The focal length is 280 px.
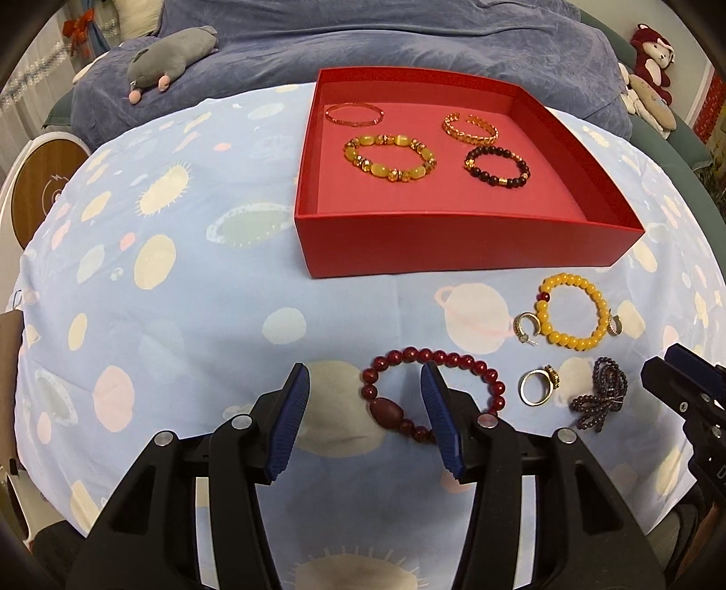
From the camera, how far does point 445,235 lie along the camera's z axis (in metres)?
0.128

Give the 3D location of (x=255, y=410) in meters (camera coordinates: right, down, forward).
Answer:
(-0.037, 0.039, 0.084)

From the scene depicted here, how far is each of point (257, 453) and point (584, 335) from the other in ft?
0.623

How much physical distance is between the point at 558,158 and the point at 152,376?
38.3 cm

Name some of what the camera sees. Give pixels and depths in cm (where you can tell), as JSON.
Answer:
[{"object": "red box", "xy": [454, 247], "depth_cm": 13.7}, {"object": "light blue cloth", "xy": [182, 271], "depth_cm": 16.0}, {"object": "grey plush mouse", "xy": [169, 58]}, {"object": "blue blanket", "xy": [407, 40]}, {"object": "red bead bracelet", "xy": [386, 413]}]

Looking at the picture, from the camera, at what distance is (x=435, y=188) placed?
194 millimetres

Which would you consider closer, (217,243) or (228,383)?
(228,383)

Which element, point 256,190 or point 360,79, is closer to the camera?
point 256,190

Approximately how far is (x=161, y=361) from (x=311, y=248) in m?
0.114

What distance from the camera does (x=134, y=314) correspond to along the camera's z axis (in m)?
0.145

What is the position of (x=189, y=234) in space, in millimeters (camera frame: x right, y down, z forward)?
(-129, -44, 175)

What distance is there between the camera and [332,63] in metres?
0.577

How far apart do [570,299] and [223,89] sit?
0.937m

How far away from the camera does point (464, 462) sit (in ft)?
0.208

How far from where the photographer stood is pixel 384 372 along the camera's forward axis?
134 millimetres

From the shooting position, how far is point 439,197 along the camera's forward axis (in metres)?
0.189

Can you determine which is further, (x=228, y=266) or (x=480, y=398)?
(x=228, y=266)

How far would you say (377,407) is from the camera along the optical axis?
4.82 inches
